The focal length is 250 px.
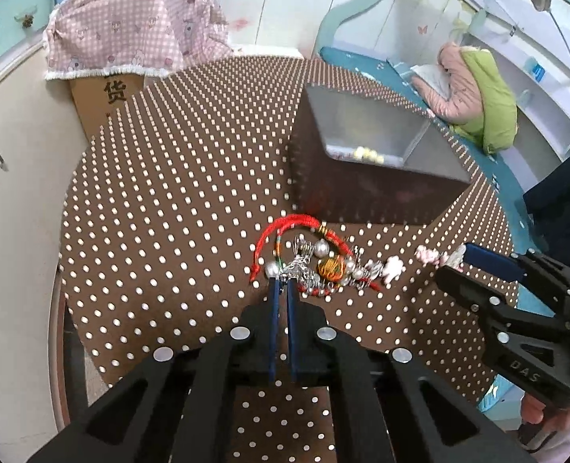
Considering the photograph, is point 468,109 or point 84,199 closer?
point 84,199

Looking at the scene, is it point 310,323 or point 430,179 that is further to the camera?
point 430,179

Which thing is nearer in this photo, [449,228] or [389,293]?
[389,293]

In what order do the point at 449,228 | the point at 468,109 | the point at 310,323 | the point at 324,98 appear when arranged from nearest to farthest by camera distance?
the point at 310,323
the point at 324,98
the point at 449,228
the point at 468,109

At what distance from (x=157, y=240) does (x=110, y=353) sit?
87 millimetres

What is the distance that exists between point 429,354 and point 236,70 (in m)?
0.417

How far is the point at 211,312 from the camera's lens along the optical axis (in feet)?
0.466

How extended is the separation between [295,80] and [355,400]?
0.379 m

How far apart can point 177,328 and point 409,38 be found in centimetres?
196.9

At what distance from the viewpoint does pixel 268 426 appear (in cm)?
11.0

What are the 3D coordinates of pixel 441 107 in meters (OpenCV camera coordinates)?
(0.862, -0.667, 1.011)

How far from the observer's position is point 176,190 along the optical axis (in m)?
0.180

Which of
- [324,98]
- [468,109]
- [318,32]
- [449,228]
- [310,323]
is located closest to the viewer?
[310,323]

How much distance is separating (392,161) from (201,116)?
0.219 m

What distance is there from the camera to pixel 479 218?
0.809 ft

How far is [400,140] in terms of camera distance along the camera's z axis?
0.765ft

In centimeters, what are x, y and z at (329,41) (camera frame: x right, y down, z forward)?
(28.9, -119.8, 118.7)

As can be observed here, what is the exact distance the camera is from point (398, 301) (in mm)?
169

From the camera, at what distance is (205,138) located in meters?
0.216

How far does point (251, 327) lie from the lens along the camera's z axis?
84mm

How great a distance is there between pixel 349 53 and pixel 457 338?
1675 mm

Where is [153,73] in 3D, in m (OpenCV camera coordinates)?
(-0.430, -0.516, 0.595)

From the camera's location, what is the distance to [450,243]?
0.695 feet
